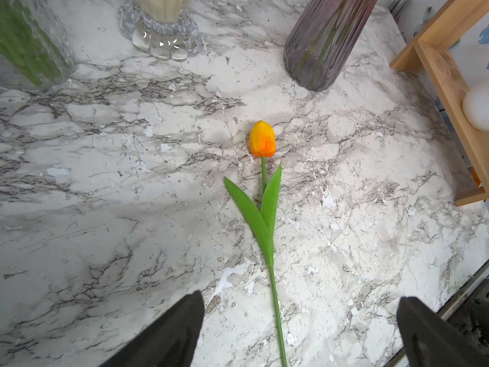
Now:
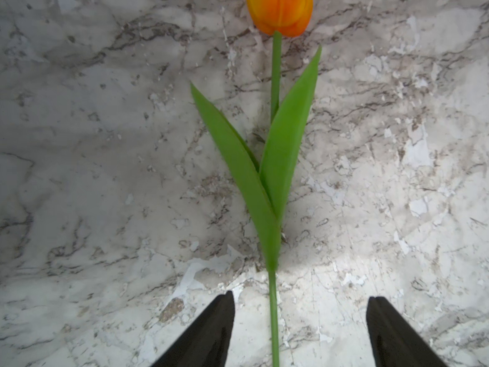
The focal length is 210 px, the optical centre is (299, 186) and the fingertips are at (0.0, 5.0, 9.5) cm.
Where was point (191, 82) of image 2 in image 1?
[224, 177]
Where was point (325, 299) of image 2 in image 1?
[300, 284]
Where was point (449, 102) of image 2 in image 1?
[335, 178]
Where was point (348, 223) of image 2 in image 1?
[304, 238]
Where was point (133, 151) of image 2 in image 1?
[193, 210]
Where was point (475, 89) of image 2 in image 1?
[344, 173]
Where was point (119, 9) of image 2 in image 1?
[189, 149]
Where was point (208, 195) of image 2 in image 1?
[232, 230]
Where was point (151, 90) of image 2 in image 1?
[203, 181]
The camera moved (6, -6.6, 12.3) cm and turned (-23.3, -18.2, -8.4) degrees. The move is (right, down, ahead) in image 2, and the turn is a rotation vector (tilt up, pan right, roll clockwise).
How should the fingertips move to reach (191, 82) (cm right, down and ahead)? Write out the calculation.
In image 1: (224, 177)
Lens distortion: small
With the camera's turn undone = (224, 177) rotated by (23.3, 18.2, 8.4) degrees = (299, 81)
Shift in x = 299 - 191 = 108 px
Pixels from centre = 299 - 299 = 0 px
Depth = (focal length × move right - pixels from centre × move ahead) / shift = (210 × 6 - 0 × 12.3) / 108 = (1260 - 0) / 108 = 1260 / 108 = 11.7 cm
Right of the camera ≈ -6.0 cm
Down from the camera ≈ -5.4 cm
Offset = (right, down, depth) - fingertips = (-6.0, -5.4, 11.7) - (0.0, 5.0, 9.5) = (-6.0, -10.4, 2.2) cm
Between the fingers? no
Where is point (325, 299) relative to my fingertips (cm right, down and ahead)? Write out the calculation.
In image 1: (300, 284)
Lens distortion: small
With the camera's turn undone = (300, 284) rotated by (23.3, 18.2, 8.4) degrees = (359, 198)
Shift in y = 198 - 299 = -101 px
Pixels from centre = 198 - 186 = 12 px
Depth = (focal length × move down - pixels from centre × move ahead) / shift = (210 × (-6.6) - 12 × 12.3) / (-101) = (-1386 - 147.6) / (-101) = -1533.6 / (-101) = 15.2 cm
Right of the camera ≈ 1.9 cm
Down from the camera ≈ 7.6 cm
Offset = (right, down, depth) - fingertips = (1.9, 7.6, 15.2) - (0.0, 5.0, 9.5) = (1.9, 2.6, 5.7) cm
Between the fingers? no
